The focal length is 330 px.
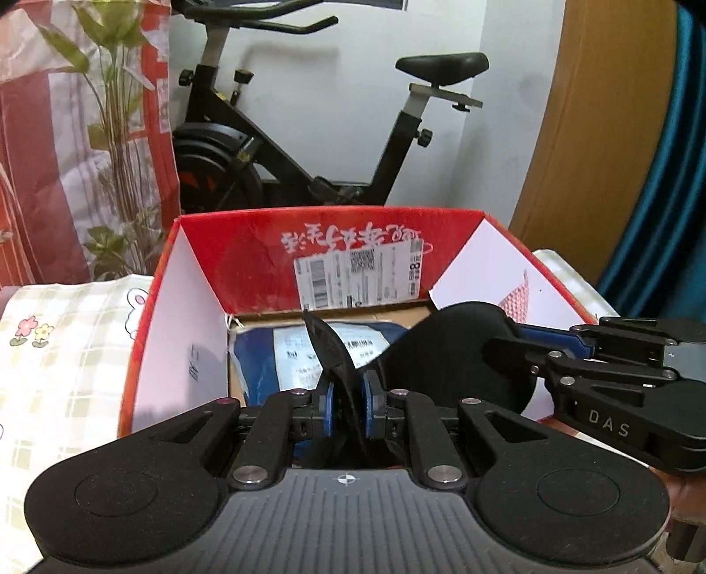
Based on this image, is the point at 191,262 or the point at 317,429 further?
the point at 191,262

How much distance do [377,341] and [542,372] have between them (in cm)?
17.1

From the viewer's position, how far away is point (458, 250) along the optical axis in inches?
13.50

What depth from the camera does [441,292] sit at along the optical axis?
0.356 meters

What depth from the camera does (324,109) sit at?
1019 mm

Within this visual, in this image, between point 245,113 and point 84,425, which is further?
point 245,113

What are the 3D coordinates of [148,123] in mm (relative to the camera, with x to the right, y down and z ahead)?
(-475, -417, 595)

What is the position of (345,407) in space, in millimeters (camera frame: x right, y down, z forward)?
(-1, 46, 135)

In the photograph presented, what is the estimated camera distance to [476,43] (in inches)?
32.51

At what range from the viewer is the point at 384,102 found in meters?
1.001

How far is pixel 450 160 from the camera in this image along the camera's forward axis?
1127 mm

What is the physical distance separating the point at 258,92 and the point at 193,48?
316 millimetres

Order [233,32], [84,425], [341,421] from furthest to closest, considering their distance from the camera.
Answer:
1. [233,32]
2. [84,425]
3. [341,421]

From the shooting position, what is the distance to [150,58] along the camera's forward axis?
503 mm

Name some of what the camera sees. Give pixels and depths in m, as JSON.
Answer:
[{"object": "open red cardboard box", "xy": [256, 247], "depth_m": 0.285}, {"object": "black exercise bike", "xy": [273, 153], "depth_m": 0.869}, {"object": "white wall", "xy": [353, 111], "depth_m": 1.023}]

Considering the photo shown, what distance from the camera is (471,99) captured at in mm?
732

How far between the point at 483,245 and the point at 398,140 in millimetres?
632

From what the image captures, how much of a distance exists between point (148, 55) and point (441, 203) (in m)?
1.134
